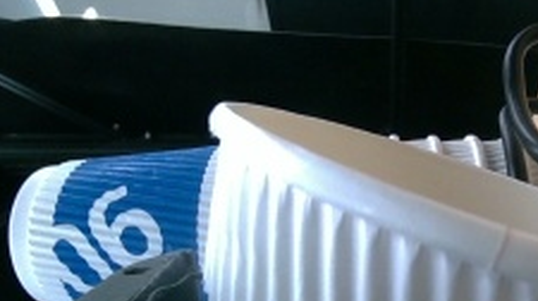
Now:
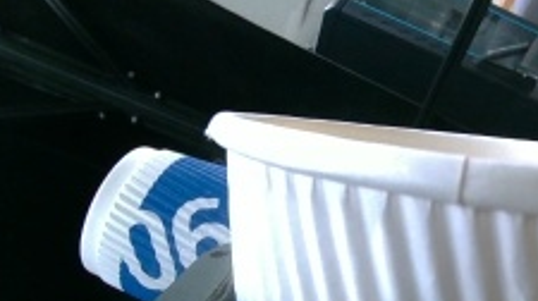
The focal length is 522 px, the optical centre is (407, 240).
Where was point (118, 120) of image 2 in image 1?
hidden
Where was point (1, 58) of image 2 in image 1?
[1, 161]
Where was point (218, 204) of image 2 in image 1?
[126, 190]
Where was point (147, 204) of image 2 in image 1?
[58, 218]
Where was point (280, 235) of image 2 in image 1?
moved
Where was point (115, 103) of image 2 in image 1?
hidden
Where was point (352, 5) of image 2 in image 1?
out of view
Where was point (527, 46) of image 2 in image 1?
out of view
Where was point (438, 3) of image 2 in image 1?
out of view
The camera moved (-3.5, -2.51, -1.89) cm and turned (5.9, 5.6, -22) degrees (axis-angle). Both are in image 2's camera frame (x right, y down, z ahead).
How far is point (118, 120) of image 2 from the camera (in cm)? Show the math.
Match in image 1: hidden, so can't triangulate
Depth: about 144.6 cm
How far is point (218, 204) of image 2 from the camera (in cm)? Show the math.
Match in image 1: (126, 190)
Lens distortion: small
Without the rotation = (126, 190) rotated by (-5.9, -5.6, 22) degrees = (94, 126)
Disparity in x = 94 - 218 = -124 px
Pixels from centre = 94 - 407 = -313 px
Depth = (focal length * move right - pixels from centre * move ahead) / disparity = (522 * (-3.5) - (-313) * (-1.89)) / (-124) = (-1827 - 591.57) / (-124) = -2418.57 / (-124) = 19.5 cm
